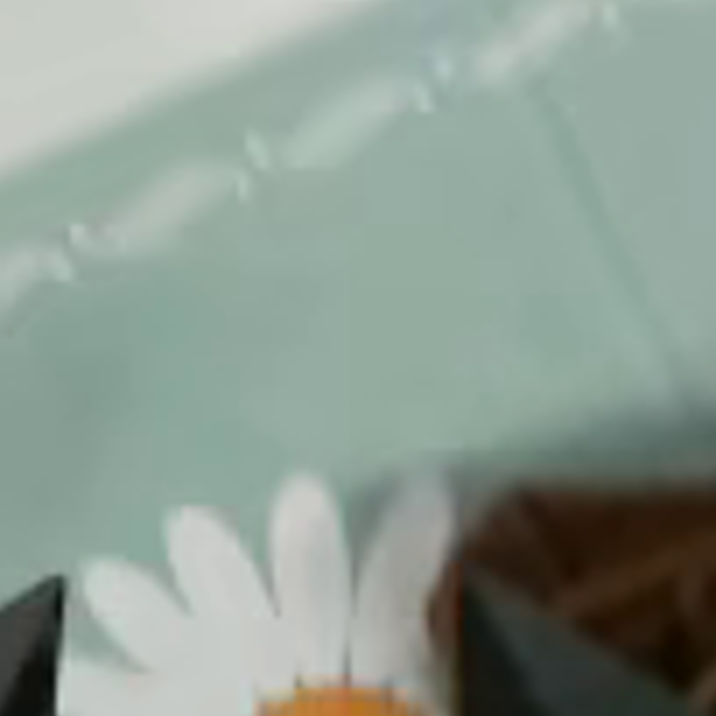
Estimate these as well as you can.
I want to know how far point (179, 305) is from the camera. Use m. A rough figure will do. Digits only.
0.30
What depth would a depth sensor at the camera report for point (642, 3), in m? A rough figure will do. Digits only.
0.29
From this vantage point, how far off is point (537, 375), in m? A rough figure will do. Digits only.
0.31
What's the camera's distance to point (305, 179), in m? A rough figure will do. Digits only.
0.30
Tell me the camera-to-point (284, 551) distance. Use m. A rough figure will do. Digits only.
0.31
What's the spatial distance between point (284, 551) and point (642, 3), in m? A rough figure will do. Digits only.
0.12
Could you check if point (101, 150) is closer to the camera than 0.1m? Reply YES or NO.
NO.
